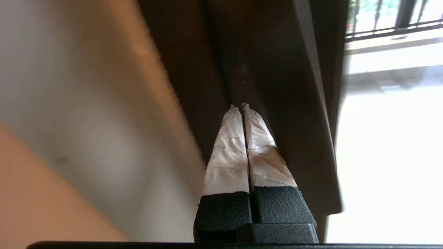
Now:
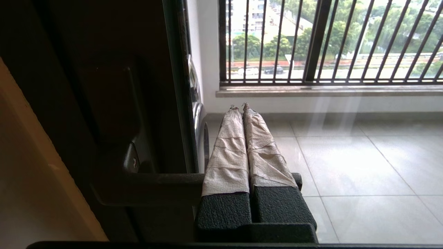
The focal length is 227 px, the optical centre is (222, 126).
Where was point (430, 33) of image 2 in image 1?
out of view
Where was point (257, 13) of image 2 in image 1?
out of view
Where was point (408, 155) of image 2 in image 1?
out of view
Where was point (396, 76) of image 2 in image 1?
out of view
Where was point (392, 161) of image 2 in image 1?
out of view
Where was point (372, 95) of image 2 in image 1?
out of view
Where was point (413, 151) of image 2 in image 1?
out of view
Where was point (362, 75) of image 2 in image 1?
out of view
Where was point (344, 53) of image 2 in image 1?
out of view
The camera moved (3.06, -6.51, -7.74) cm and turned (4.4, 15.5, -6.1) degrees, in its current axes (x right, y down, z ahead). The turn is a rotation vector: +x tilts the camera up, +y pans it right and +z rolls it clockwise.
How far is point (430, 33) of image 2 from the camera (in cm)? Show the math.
Match in image 1: out of view, so can't triangulate
Depth ~ 164.4 cm
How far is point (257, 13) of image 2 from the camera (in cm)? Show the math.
Match in image 1: out of view, so can't triangulate
Depth ~ 152.5 cm
